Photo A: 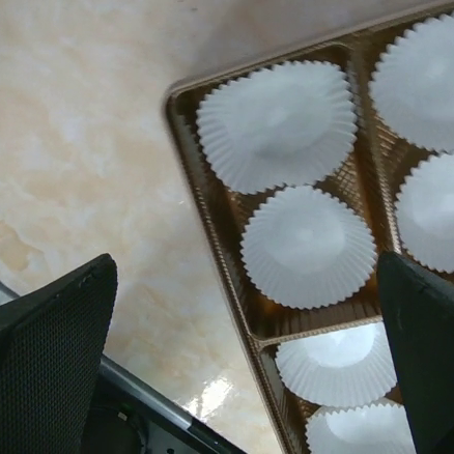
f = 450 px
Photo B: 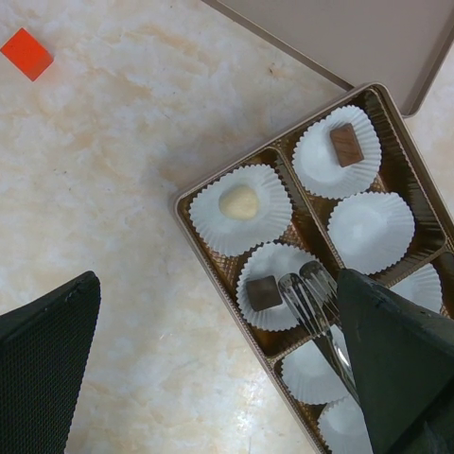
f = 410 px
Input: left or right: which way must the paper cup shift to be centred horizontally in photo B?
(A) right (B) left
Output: (B) left
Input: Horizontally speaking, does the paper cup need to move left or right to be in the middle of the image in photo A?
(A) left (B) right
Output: (A) left
